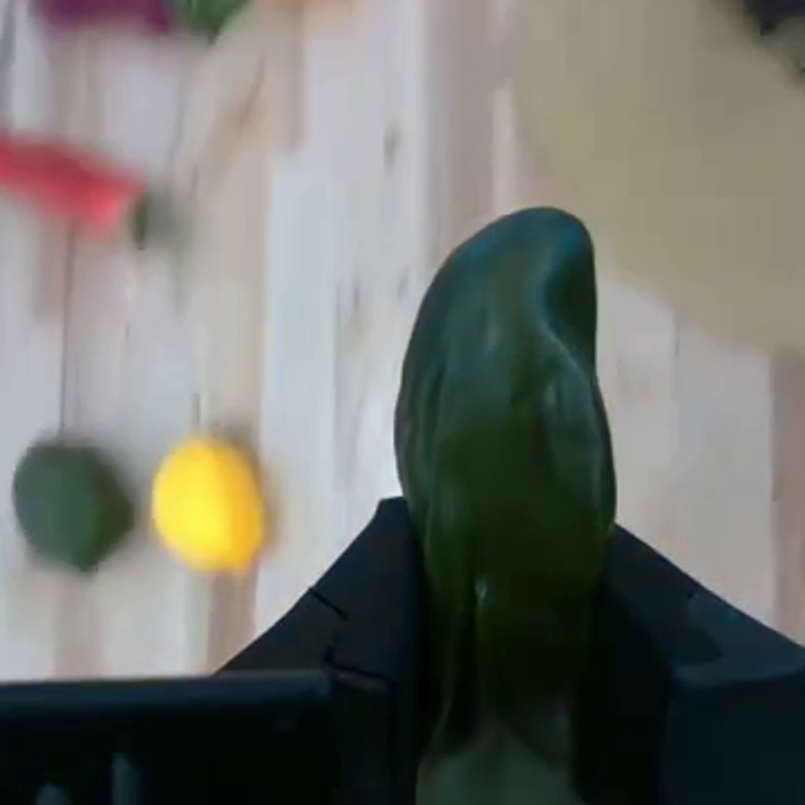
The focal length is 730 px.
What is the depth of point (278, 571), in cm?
39.8
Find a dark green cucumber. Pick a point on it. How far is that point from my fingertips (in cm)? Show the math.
Where the fingertips would meet: pixel (476, 537), depth ~ 11.0 cm
Dark green cucumber: pixel (504, 448), depth ~ 7.8 cm
Forward = object depth - fingertip depth = 7.8 - 11.0 = -3.2 cm
Right of the fingertips ~ 0.0 cm
Down from the fingertips ~ -1.5 cm
Total distance = sqrt(forward**2 + right**2 + down**2) = sqrt((-3.2)**2 + 0.0**2 + (-1.5)**2) = 3.5 cm
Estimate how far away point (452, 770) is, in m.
0.085
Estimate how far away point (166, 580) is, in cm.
41.3
